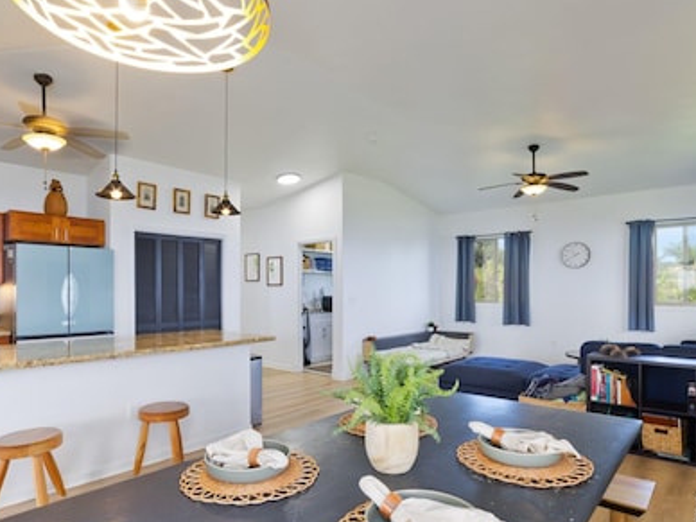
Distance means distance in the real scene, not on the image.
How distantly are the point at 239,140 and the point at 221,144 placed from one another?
196 millimetres

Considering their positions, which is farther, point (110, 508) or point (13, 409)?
point (13, 409)

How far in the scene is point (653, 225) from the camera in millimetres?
6437

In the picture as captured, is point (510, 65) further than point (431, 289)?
No

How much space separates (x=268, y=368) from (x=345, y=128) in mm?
4079

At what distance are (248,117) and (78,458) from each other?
3.26m

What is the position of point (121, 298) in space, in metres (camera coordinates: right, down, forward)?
(-2.44, 0.42, 5.12)

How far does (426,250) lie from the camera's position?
328 inches

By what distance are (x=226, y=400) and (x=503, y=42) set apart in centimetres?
334

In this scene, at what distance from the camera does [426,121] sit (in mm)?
4911

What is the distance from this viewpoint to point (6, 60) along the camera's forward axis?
133 inches

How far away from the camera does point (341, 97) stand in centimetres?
458

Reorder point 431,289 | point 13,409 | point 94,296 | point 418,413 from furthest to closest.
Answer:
1. point 431,289
2. point 94,296
3. point 13,409
4. point 418,413

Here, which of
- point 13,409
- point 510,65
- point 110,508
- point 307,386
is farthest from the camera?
point 307,386

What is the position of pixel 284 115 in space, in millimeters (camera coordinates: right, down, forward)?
(-625, -1411, 4807)

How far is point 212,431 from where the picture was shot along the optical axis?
3.78m

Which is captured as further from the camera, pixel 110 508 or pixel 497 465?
pixel 497 465

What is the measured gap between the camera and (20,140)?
11.3 ft

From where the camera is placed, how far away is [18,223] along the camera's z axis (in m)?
4.59

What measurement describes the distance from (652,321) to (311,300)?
17.2 ft

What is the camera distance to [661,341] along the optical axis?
6.26 m

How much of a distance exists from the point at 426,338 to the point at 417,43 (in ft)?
17.8

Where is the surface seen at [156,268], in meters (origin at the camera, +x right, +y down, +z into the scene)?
(-2.16, 0.10, 5.43)
